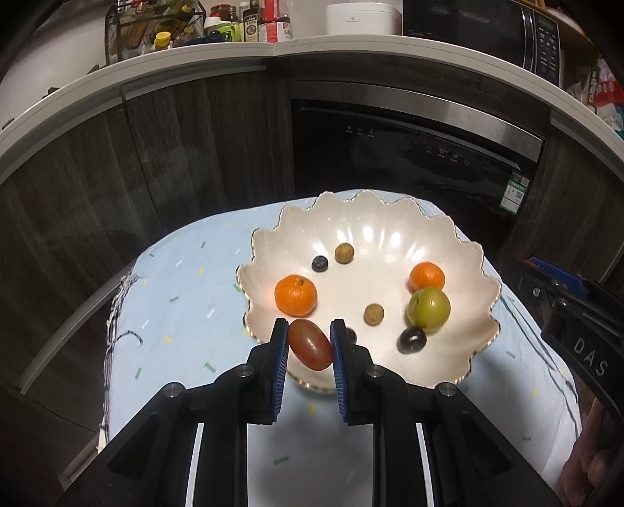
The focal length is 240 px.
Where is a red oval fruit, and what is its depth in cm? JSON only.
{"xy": [310, 344], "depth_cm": 10.6}
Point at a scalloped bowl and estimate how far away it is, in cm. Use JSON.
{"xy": [390, 222], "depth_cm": 32.8}
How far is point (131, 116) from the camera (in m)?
0.273
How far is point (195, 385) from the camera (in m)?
0.205
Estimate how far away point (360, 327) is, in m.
0.251
